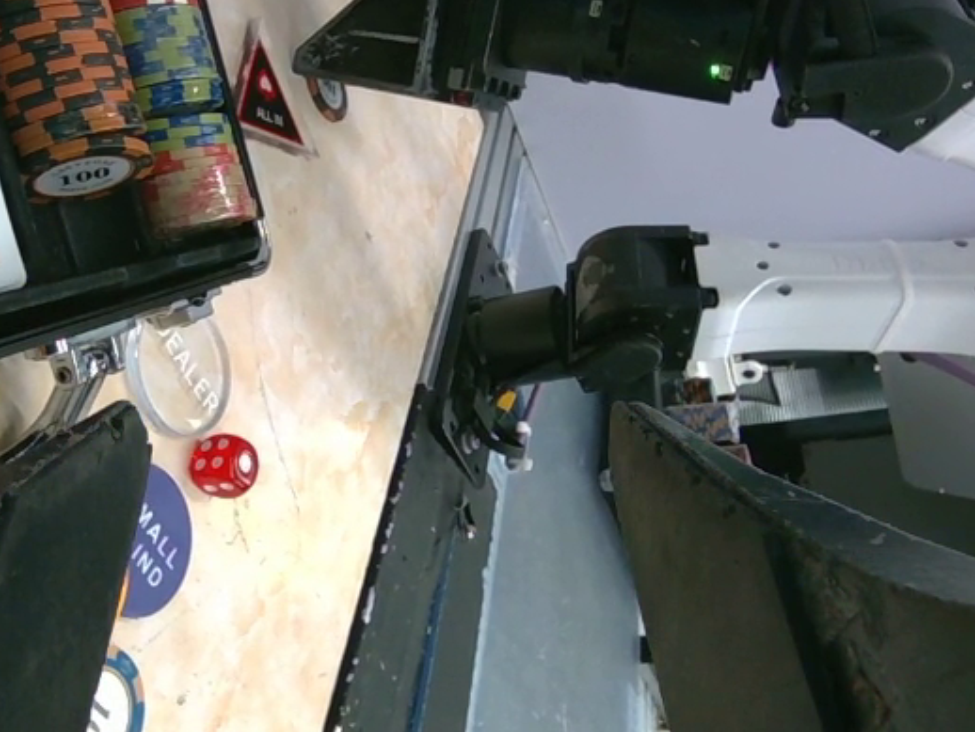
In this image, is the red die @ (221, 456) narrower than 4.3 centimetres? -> yep
